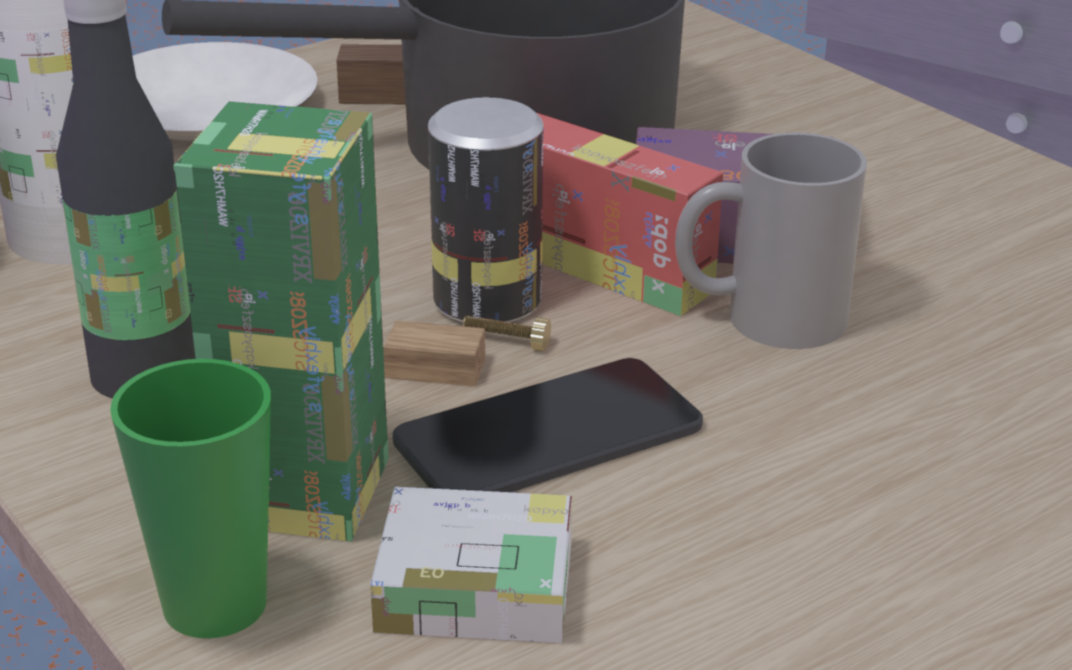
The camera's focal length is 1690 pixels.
distance camera the pot at pixel (481, 64)
[m] No need to be exact. Number only.
1.11
Depth to the box at pixel (473, 565), please. [m] No need to be exact. Number only.
0.77
Compared with the spot at pixel (849, 549), is the can at pixel (487, 208) closer to the camera?
No
Would you say the spot at pixel (861, 182) or the spot at pixel (337, 267) is farther from the camera?
spot at pixel (861, 182)
Depth estimate for the spot at pixel (459, 334), please. [m] No need to be exact. Number only.
0.96
Estimate depth: the spot at pixel (579, 363). [m] No need to be exact. Number only.
0.97
